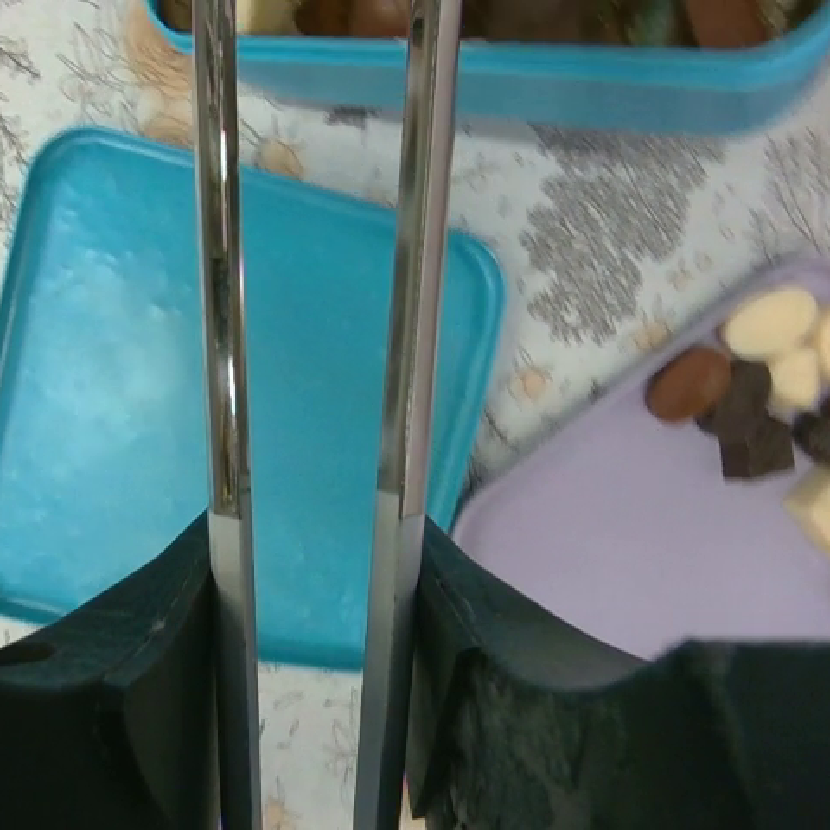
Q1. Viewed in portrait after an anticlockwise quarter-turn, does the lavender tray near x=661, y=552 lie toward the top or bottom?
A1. top

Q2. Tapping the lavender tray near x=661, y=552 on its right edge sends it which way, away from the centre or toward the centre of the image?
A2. toward the centre

